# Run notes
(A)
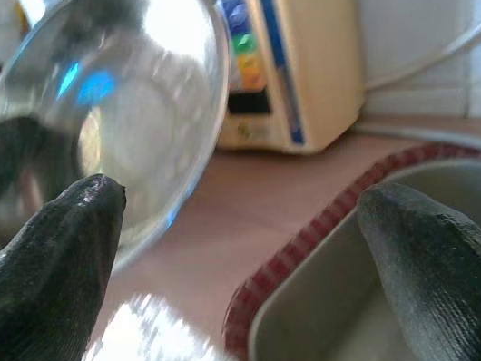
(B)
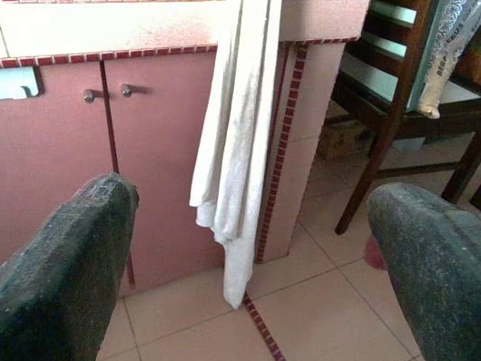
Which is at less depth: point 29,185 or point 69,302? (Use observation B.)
point 69,302
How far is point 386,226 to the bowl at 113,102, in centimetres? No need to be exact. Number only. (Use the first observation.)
17
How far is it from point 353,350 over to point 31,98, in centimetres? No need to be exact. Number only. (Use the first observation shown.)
35
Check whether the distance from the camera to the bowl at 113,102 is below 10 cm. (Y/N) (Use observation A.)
N.
